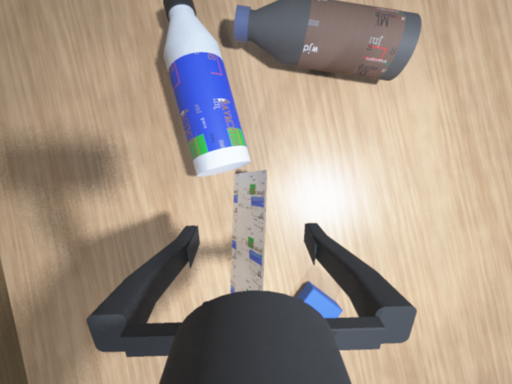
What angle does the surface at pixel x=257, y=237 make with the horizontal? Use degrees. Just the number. 63
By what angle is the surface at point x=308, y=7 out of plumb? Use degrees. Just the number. 84
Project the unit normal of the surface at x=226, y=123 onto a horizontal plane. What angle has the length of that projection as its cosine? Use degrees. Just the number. 57
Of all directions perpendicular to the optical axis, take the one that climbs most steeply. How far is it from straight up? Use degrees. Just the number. 89
